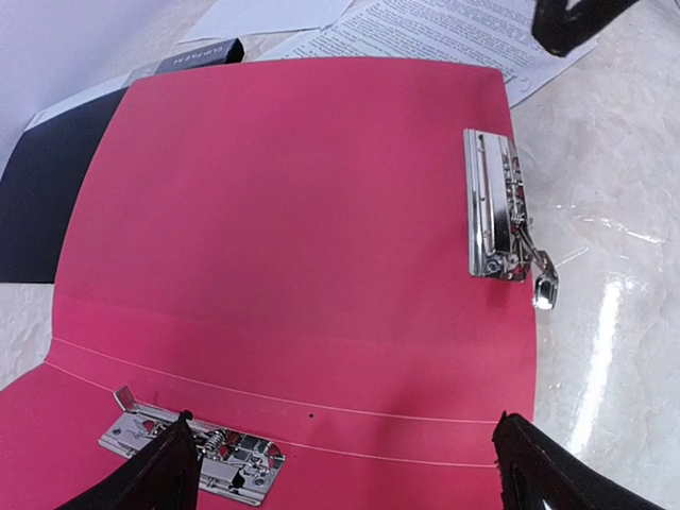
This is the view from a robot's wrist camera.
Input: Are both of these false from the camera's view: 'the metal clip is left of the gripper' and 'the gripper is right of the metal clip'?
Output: Yes.
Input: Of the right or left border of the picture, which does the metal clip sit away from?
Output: Left.
